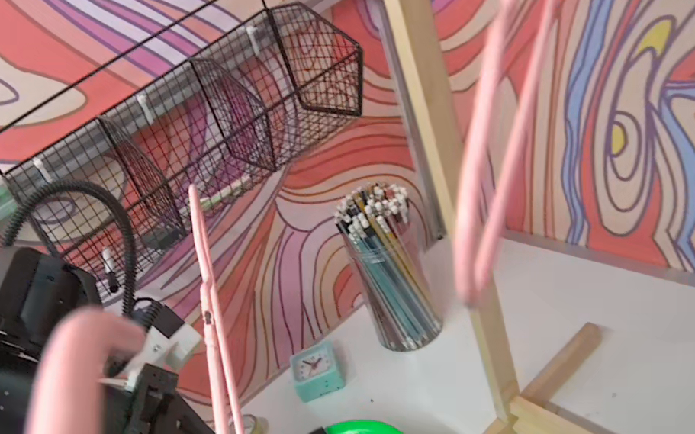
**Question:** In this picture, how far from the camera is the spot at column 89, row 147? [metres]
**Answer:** 0.533 meters from the camera.

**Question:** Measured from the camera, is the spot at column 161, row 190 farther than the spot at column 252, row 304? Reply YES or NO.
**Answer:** NO

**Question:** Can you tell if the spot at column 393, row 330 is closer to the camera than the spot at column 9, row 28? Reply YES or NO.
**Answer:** NO

